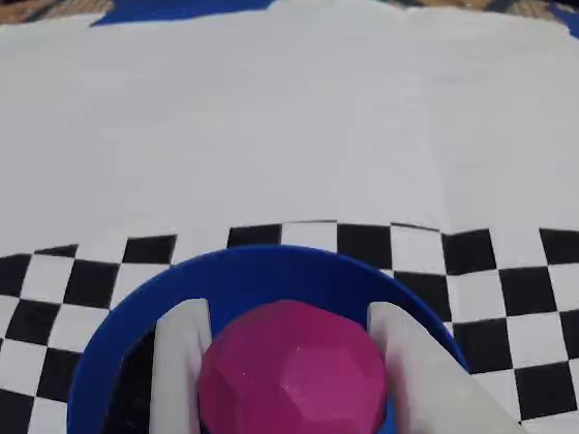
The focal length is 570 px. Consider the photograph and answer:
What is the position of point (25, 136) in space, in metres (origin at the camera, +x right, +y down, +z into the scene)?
(-0.138, -0.042, 0.260)

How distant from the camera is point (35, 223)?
0.719 feet

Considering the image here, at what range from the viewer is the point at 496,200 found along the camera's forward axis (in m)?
0.217

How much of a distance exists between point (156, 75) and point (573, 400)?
250mm

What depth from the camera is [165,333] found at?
9.8 cm

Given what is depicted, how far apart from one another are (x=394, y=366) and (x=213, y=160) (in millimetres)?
163

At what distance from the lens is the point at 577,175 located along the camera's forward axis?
0.735 ft

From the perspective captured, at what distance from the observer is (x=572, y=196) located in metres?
0.214

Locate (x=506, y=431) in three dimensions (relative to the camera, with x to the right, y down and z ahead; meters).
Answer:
(0.030, 0.030, 0.070)

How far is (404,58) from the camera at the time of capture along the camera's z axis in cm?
28.9

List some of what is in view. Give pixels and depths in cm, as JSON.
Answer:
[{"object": "blue round box", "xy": [254, 274], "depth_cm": 16.5}, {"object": "white tablecloth", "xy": [274, 124], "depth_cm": 25.5}, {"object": "pink ball", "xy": [295, 388], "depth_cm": 8.2}]

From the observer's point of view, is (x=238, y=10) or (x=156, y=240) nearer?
(x=156, y=240)

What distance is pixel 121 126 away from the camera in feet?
0.852

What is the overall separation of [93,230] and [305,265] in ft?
0.331

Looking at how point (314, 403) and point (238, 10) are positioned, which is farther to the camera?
point (238, 10)

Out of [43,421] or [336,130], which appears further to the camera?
[336,130]

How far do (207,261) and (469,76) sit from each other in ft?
0.617

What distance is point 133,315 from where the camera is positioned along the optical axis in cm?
15.0
